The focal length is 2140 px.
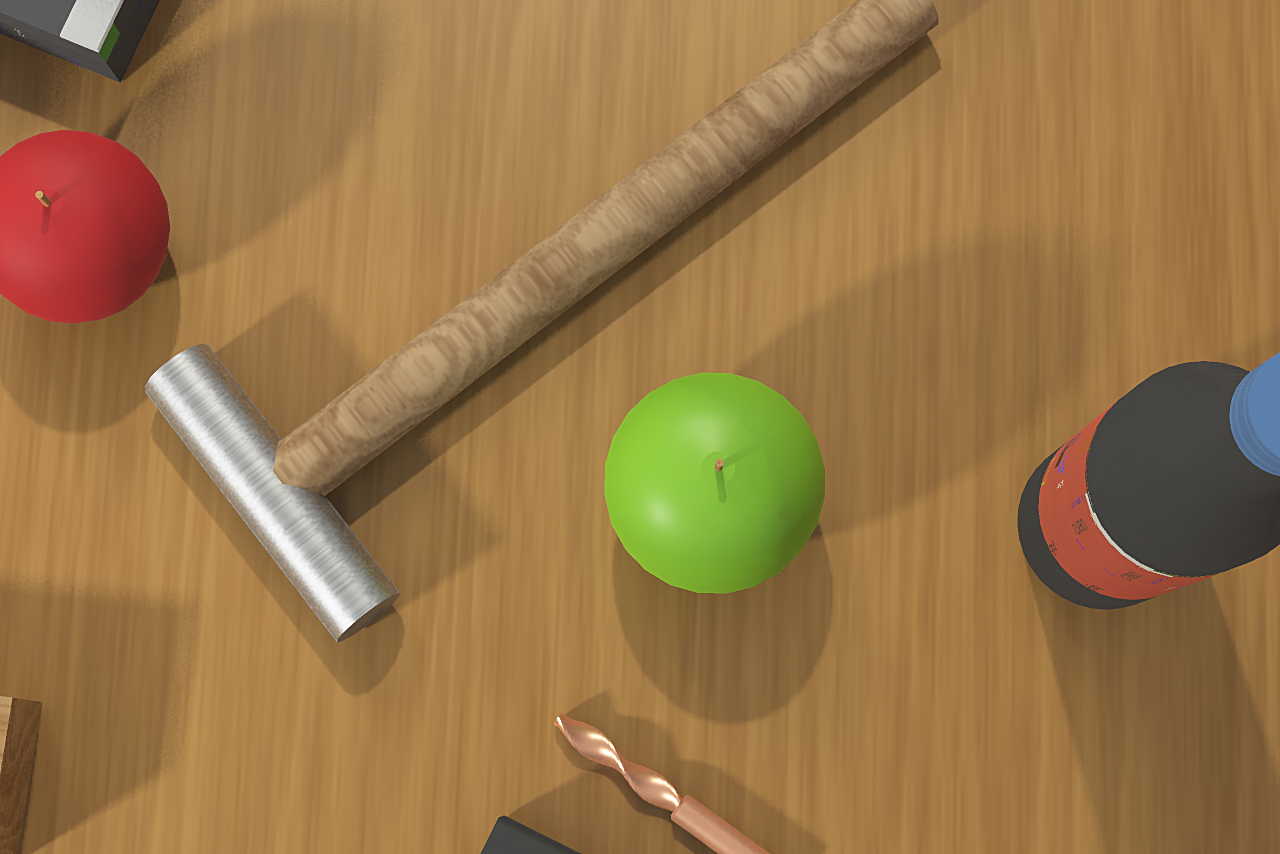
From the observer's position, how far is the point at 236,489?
0.72 m

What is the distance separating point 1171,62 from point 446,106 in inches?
10.35

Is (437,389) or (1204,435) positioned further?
(437,389)

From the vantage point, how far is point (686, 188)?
0.74m

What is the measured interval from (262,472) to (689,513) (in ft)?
0.49

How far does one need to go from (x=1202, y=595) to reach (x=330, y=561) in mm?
300

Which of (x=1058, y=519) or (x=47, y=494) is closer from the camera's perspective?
(x=1058, y=519)

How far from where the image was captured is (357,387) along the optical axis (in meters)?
0.73

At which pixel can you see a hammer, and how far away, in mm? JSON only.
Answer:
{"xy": [495, 320], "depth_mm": 731}

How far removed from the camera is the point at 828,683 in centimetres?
73.6

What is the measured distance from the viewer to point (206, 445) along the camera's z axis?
28.52 inches

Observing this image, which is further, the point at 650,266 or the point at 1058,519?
the point at 650,266

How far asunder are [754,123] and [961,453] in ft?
0.45

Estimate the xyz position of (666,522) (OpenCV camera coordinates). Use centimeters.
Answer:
(0.8, 3.1, 68.3)

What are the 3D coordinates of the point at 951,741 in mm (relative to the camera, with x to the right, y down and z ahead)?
(107, 108, 733)

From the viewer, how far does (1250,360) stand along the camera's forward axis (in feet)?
2.48

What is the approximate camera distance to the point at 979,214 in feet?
2.51

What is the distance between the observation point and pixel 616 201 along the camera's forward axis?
0.74m
